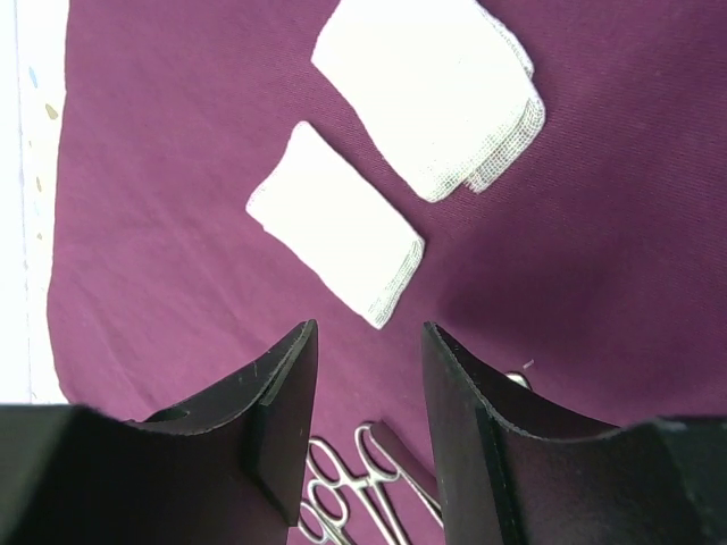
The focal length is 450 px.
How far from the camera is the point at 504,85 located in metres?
0.114

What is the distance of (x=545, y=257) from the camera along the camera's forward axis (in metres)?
0.125

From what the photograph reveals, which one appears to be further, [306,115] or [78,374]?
[78,374]

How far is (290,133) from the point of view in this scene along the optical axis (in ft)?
0.547

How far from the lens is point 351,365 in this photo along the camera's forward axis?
0.190 meters

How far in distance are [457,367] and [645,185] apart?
62 mm

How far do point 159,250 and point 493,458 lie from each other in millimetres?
241

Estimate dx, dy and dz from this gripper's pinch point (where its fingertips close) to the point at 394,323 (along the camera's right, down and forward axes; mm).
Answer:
(10, -2, 18)

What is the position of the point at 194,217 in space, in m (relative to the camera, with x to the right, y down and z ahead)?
(-0.089, -0.031, 0.222)

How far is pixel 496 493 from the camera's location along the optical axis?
6.1 cm

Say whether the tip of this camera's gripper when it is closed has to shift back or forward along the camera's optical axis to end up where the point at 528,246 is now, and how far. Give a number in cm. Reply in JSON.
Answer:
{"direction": "back", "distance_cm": 2.2}

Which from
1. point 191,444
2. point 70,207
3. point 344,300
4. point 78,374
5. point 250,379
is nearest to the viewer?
point 191,444

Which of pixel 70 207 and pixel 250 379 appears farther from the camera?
pixel 70 207

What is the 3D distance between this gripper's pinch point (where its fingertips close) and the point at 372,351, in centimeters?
3.2

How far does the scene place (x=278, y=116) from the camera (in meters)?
0.167

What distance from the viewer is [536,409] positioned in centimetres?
7.7

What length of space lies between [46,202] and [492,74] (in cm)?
36.5

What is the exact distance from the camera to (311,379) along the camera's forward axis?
0.133 meters

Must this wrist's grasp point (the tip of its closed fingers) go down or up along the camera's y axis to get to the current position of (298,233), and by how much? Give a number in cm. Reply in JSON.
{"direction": "up", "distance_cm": 3.6}

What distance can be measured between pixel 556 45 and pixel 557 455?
0.100 metres

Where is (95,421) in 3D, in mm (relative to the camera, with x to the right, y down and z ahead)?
(-23, 12, 37)

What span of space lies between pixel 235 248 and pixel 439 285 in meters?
0.107

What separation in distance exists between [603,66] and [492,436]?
0.293 ft

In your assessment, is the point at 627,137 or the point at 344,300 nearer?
the point at 627,137

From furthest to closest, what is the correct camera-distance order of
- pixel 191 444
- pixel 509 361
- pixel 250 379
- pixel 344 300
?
pixel 344 300
pixel 509 361
pixel 250 379
pixel 191 444

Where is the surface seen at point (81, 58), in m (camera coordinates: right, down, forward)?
(-0.156, -0.118, 0.236)

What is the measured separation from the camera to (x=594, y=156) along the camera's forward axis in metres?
0.110
